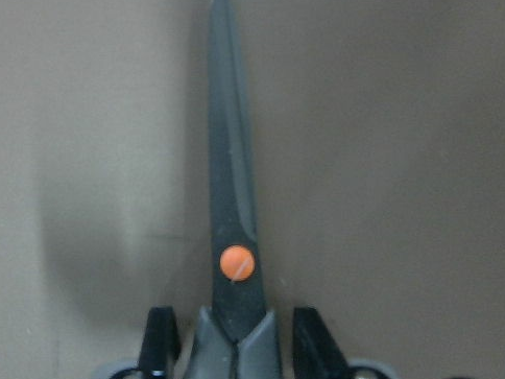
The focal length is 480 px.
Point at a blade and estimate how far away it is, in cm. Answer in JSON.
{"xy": [238, 302], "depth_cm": 14.3}
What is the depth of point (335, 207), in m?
0.15
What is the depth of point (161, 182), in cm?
15.1
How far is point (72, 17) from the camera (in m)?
0.15
